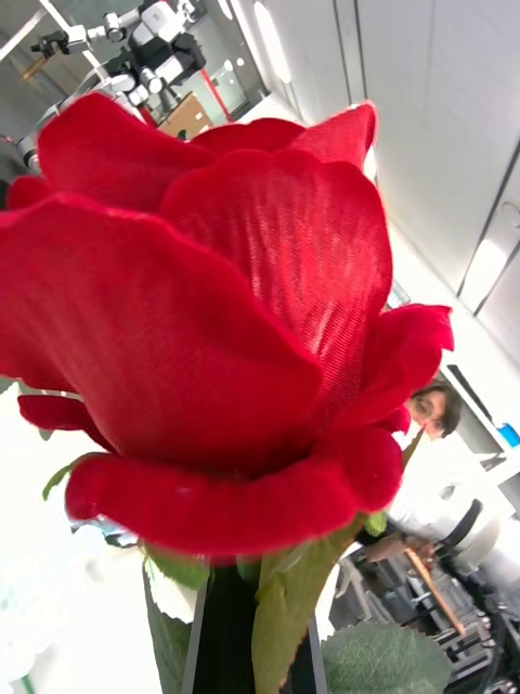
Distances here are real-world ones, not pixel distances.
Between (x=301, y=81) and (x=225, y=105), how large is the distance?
1554mm

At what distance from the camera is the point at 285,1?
178.83 inches

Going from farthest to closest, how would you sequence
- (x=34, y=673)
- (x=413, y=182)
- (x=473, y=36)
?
(x=413, y=182)
(x=473, y=36)
(x=34, y=673)

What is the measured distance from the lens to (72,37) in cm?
250.6

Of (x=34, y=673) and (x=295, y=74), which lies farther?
(x=295, y=74)

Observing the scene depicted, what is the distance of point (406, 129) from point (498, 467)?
3816 mm

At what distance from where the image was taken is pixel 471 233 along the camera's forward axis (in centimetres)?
408.7

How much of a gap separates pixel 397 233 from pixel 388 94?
6.928 feet

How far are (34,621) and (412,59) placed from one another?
13.425 feet

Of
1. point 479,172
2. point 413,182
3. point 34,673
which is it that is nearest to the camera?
point 34,673

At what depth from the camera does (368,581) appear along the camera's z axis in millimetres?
3851

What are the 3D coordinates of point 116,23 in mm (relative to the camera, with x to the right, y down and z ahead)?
(-808, -1857, 2404)

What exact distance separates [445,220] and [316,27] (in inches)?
93.51

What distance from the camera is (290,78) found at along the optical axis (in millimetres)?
5761

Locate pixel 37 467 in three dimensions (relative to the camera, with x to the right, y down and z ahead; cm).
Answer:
(-25.5, 14.0, 48.9)

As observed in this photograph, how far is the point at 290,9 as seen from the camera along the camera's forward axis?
4546 millimetres

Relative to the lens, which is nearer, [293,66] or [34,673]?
[34,673]

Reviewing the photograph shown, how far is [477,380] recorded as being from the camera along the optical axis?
5.058m

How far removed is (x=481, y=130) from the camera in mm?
3074

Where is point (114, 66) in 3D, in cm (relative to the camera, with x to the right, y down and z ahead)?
(-79.8, -156.4, 233.9)

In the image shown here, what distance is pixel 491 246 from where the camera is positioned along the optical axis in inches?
153.75

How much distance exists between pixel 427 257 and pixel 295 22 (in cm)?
310.6
